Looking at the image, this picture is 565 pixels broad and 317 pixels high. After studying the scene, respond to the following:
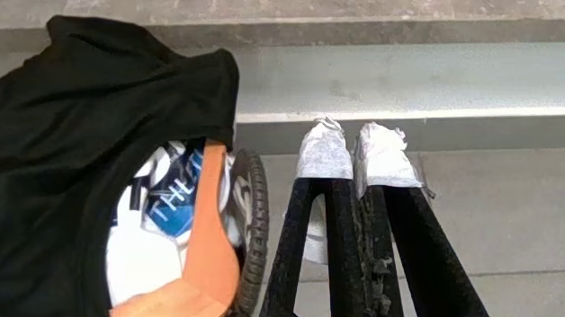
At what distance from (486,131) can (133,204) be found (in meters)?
0.69

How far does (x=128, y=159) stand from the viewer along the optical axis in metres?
0.46

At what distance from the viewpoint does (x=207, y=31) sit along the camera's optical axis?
30.80 inches

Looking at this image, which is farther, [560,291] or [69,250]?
[560,291]

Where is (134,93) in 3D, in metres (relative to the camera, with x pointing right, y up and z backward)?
(-0.136, 0.061, -0.543)

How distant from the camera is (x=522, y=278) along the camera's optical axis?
820 millimetres

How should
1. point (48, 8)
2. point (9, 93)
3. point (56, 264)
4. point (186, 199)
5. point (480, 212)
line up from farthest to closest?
point (480, 212)
point (48, 8)
point (9, 93)
point (186, 199)
point (56, 264)

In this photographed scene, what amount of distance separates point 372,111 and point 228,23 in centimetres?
27.7

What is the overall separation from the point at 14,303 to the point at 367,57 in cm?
60.5

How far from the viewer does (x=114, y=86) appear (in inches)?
21.73

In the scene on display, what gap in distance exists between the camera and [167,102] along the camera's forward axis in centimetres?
52.5

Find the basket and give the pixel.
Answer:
(255, 225)

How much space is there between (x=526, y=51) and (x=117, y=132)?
61.6cm

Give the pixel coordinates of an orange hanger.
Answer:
[192,279]

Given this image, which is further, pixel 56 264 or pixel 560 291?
pixel 560 291

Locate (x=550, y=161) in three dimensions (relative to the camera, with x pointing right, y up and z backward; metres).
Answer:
(0.447, -0.003, -0.958)

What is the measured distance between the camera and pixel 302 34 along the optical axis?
2.576ft

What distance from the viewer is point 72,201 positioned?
1.466ft

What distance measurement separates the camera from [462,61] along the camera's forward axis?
0.86 meters
